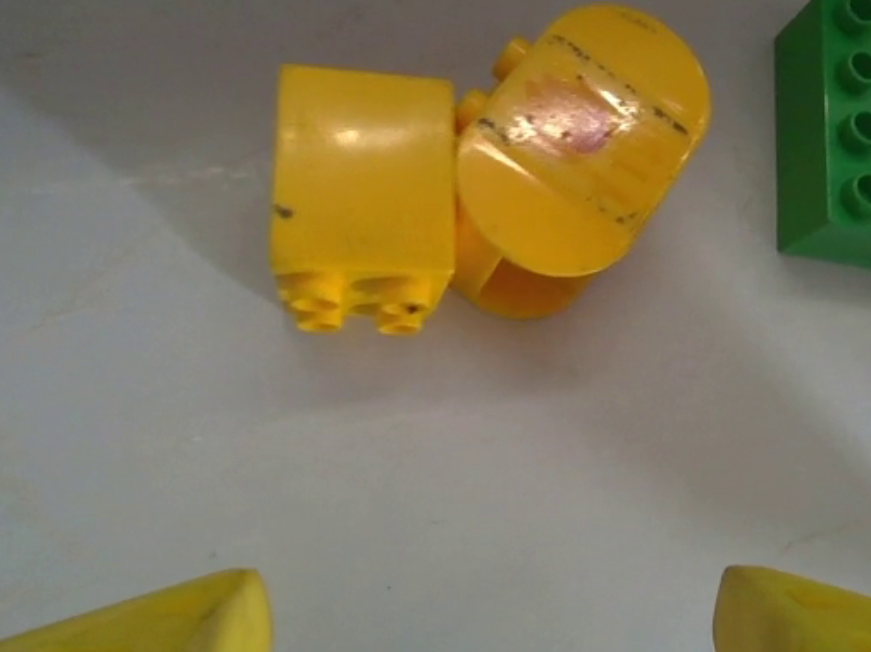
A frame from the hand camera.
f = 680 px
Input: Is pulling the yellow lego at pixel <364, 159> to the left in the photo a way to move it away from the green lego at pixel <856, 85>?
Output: yes
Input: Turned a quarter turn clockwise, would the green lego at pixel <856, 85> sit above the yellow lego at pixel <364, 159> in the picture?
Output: no
